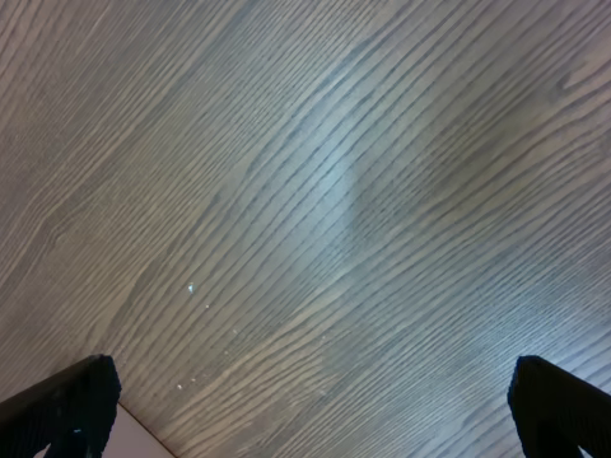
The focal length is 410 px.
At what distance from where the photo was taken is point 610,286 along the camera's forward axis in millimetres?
304

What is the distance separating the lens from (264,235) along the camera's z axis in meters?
0.351

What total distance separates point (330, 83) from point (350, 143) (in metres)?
0.048

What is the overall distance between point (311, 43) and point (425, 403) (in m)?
0.310

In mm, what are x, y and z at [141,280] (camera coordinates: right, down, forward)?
(-152, 48, 385)

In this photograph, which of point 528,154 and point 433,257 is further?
point 433,257

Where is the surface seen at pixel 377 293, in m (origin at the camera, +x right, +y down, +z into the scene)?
(0.060, 0.053, 0.342)

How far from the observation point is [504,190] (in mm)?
305

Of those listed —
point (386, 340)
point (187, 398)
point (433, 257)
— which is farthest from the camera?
point (187, 398)

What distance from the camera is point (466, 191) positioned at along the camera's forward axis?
31.1 cm

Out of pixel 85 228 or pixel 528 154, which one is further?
pixel 85 228

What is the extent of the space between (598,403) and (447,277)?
0.267 m

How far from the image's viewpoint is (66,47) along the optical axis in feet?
1.153

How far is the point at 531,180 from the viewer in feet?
0.984

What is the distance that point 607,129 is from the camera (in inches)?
11.15

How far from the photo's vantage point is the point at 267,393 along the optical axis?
1.259 feet

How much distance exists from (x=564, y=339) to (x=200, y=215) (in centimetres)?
31.2

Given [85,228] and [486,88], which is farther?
[85,228]

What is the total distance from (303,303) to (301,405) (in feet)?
0.328

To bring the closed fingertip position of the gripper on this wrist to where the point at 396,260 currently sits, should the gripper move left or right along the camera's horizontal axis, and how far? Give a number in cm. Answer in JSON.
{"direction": "right", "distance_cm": 7.3}

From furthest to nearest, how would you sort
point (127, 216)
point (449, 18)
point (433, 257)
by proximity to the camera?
point (127, 216) → point (433, 257) → point (449, 18)

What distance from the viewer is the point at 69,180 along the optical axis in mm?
378

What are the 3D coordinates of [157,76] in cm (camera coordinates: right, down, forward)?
(-12.3, -12.6, 34.1)

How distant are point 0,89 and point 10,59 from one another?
0.098 ft

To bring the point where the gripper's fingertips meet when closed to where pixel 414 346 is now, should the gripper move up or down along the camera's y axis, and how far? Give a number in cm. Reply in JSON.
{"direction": "down", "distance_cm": 6.4}

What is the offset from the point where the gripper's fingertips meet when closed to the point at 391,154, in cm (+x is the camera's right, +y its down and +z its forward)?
(6.6, -9.2, 22.1)

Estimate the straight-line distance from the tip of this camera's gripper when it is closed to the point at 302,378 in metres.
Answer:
0.295
